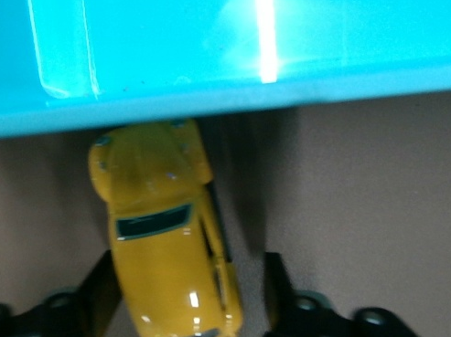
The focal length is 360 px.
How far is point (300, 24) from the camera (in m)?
0.152
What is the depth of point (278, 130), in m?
0.159
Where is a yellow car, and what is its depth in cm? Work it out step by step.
Location: (149, 168)
Endpoints: (112, 254), (218, 226)
Apparent span = √((218 − 112)² + (254 − 226)²) = 110 px
Real span ≈ 4.0 cm
Depth = focal length × real span / apparent span = 360 × 4.0 / 110 = 13.1 cm
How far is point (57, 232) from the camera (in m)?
0.165
